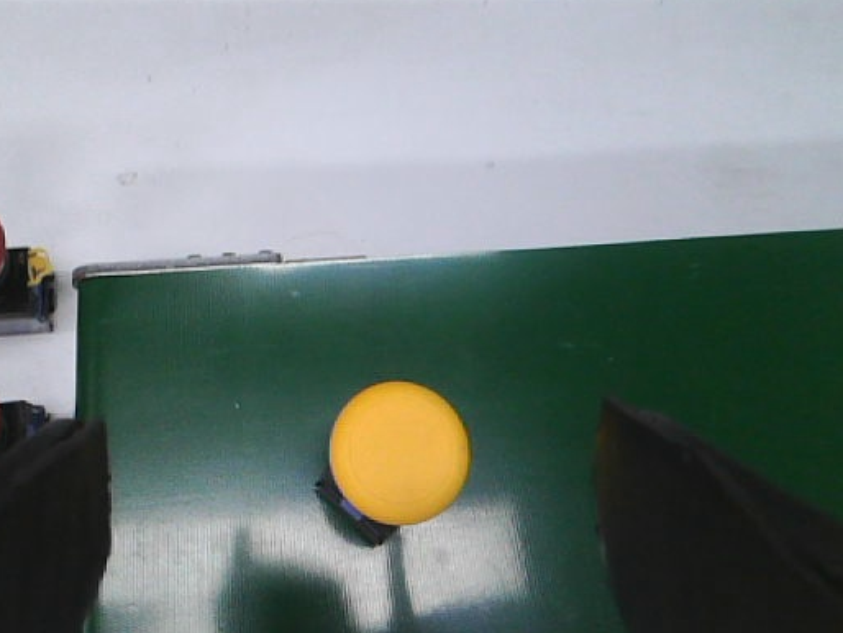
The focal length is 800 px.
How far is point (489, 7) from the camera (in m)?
0.433
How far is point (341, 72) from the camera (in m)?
0.417
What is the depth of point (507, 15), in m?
0.432
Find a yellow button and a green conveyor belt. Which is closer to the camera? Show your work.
Yellow button: at (400, 453), depth ~ 20.5 cm
Green conveyor belt: at (240, 596), depth ~ 27.0 cm
Comparison: 20.5 < 27.0
Closer to the camera: yellow button
